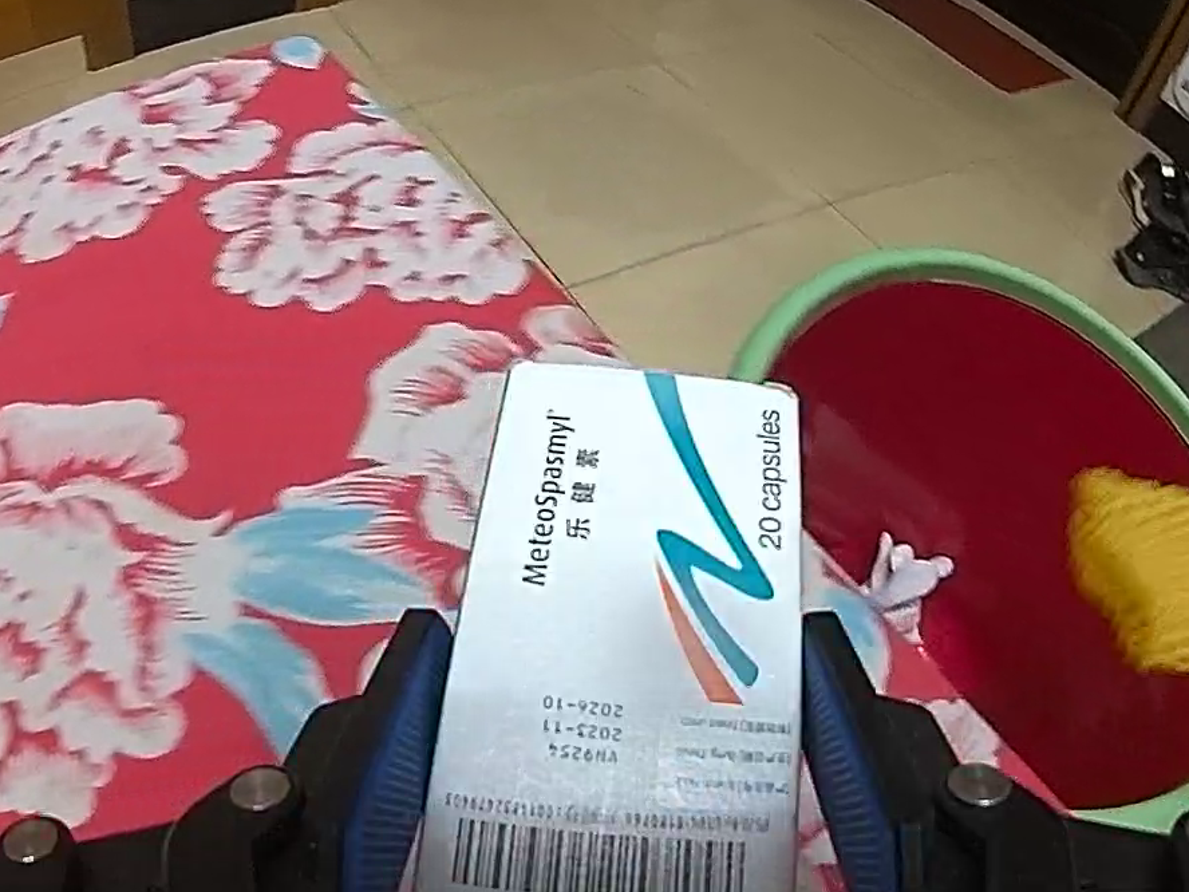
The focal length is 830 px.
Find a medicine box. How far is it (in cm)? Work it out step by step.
Pixel: (628, 659)
Edges: (456, 635), (799, 672)
Size in pixels = √((799 - 456)² + (672 - 635)²) = 345 px
Real size ≈ 4.8 cm
Depth = focal length × real size / size in pixels = 830 × 4.8 / 345 = 11.5 cm
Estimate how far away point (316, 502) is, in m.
0.191
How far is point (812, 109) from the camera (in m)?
1.495
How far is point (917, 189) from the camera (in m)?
1.384
